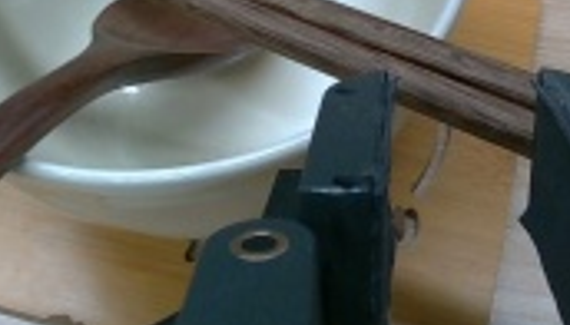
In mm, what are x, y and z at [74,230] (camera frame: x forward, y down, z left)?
(192, 16, 51)

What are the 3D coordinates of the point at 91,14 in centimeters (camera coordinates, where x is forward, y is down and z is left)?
(20.1, -4.0, 5.1)

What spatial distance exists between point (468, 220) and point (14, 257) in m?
0.11

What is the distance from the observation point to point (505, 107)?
0.357 feet

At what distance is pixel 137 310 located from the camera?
180mm

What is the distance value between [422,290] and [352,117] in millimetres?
97

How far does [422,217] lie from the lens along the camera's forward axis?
0.603 feet

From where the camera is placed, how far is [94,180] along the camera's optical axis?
120 mm

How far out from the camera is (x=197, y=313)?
0.07 metres

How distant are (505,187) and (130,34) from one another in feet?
0.33

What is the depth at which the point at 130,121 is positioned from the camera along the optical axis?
0.21 m

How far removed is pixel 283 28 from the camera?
13.0cm

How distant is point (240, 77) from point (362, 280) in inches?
5.54

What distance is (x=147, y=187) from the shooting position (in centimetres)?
11.9

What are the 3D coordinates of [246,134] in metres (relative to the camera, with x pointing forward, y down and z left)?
(0.203, -0.008, 0.010)

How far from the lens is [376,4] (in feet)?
0.62
